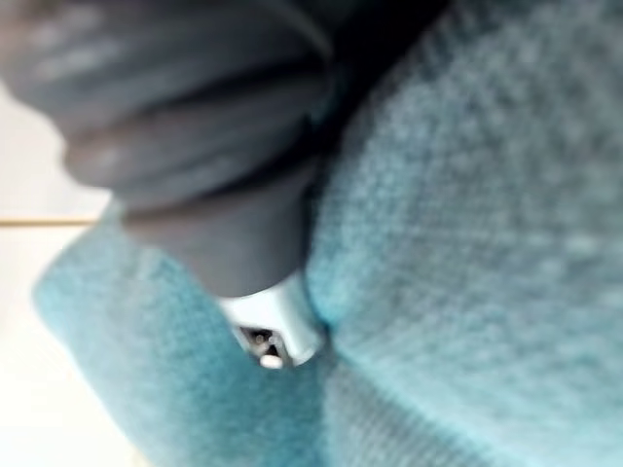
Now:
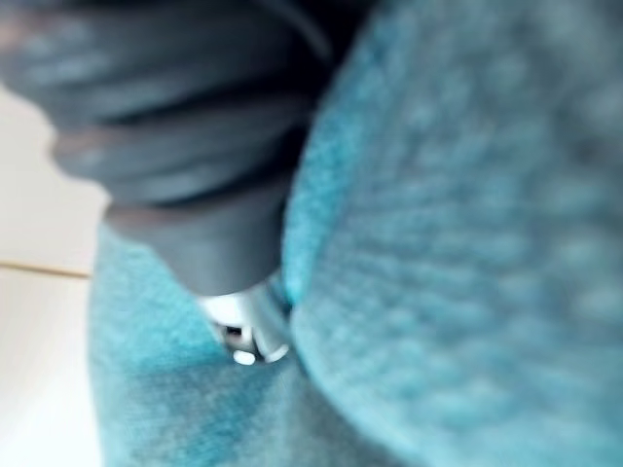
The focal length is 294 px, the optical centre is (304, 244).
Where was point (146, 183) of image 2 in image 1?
moved
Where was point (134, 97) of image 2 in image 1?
moved
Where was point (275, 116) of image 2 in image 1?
on the gripper
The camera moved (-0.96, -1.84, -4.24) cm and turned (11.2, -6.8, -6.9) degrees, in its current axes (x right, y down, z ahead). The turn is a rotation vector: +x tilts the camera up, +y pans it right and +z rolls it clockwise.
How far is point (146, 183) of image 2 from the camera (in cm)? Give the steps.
Same point in image 1: it moved, so can't triangulate
Depth ≈ 6.5 cm
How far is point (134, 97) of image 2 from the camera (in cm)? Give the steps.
Same point in image 1: it moved, so can't triangulate
Depth ≈ 5.4 cm
